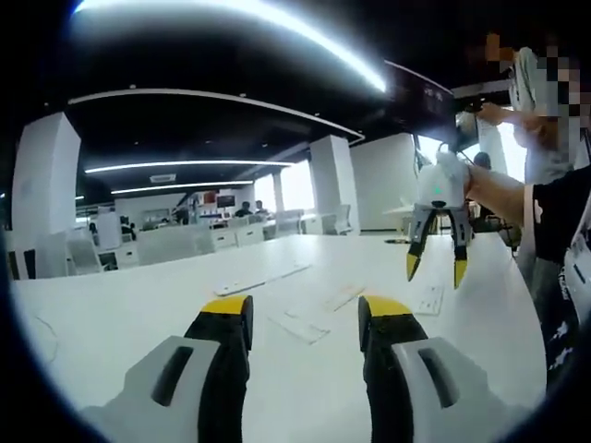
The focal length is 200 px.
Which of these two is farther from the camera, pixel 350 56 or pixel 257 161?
pixel 257 161

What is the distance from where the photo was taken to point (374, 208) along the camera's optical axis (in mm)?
4637

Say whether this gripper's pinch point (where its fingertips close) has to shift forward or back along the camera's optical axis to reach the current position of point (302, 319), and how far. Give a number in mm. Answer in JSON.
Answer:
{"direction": "forward", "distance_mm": 169}

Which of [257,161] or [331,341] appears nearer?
[331,341]

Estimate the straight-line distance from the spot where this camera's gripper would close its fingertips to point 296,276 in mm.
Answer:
416

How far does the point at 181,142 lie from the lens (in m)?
3.319

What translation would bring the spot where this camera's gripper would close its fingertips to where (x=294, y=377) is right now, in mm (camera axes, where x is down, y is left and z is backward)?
(129, 7, -39)

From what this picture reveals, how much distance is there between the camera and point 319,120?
3529 millimetres

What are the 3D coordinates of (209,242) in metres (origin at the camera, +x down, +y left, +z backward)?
(0.149, 0.534, -1.020)

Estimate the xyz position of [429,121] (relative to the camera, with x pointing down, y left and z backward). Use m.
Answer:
(-0.481, -0.646, -0.748)

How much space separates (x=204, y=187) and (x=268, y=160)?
207.2cm

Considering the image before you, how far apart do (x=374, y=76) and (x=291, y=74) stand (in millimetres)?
1144

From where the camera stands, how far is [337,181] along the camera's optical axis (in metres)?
3.987

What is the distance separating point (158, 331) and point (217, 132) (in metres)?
3.941

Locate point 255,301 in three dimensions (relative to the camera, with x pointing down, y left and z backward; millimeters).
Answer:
(181, 101, -380)

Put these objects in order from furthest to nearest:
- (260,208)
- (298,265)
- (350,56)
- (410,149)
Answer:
(260,208)
(410,149)
(350,56)
(298,265)

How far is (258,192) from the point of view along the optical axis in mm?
5620

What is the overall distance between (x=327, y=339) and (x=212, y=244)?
968 mm

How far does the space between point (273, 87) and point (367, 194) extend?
3407 millimetres

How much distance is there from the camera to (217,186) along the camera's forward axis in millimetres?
5365

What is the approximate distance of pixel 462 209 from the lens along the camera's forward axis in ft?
0.680

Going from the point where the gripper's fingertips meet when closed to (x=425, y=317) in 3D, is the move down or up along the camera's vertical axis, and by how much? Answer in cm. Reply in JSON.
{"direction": "down", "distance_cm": 10.3}

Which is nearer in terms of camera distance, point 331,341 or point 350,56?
point 331,341

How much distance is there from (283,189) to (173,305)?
5430 mm

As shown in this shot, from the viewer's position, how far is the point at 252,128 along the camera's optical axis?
356.7 cm

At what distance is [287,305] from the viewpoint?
351 mm

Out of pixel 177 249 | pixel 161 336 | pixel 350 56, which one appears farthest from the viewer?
pixel 350 56
